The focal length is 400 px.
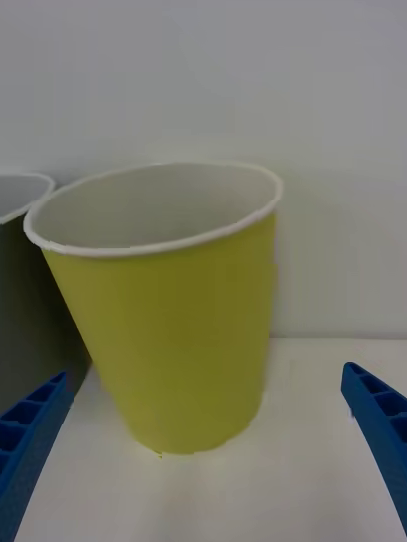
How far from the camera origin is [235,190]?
0.395 metres

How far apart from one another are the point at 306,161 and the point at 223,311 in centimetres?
20.1

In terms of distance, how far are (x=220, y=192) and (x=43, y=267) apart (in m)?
0.188

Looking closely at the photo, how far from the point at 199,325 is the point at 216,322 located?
1.4 cm

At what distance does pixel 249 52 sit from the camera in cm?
35.7

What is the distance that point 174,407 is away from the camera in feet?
1.110

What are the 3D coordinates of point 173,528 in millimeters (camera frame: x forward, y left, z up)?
(319, 24, -210)

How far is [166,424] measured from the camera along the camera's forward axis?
1.158 ft

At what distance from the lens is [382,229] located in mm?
428

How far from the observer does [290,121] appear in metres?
0.383

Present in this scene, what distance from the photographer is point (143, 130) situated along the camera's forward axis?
409 millimetres

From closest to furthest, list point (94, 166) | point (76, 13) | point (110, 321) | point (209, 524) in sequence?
point (110, 321) < point (209, 524) < point (76, 13) < point (94, 166)

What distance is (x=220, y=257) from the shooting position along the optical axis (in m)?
0.265

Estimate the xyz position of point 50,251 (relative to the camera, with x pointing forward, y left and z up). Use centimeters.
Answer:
(26.5, 10.3, 1.3)

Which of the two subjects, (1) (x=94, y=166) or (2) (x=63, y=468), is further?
(1) (x=94, y=166)

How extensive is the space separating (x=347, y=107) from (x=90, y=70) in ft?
0.832

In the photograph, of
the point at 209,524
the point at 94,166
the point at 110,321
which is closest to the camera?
the point at 110,321

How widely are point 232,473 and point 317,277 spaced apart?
0.238 meters

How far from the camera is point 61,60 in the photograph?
15.17 inches

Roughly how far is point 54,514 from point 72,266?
0.232 m

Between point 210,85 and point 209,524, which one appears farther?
point 210,85

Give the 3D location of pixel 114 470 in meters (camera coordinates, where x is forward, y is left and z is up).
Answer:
(0.371, 0.084, -0.188)

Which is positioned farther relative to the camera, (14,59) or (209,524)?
(14,59)
